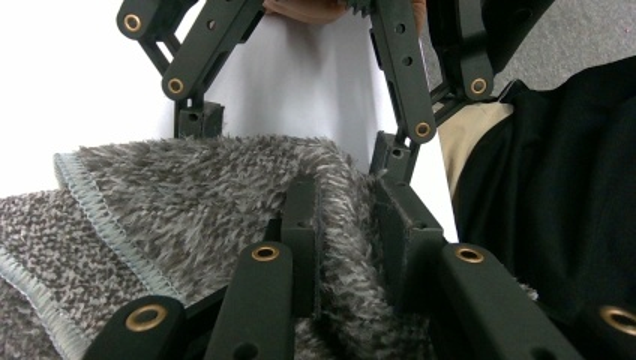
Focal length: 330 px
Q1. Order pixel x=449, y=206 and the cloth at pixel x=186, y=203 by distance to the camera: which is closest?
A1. the cloth at pixel x=186, y=203

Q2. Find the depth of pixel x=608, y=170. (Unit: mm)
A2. roughly 220 mm

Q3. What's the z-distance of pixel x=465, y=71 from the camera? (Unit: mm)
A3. roughly 106 mm

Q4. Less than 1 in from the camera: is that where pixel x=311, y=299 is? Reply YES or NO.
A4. NO

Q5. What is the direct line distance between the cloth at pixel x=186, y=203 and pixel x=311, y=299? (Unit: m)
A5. roughly 0.045 m

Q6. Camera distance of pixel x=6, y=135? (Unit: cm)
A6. roughly 14.7 cm

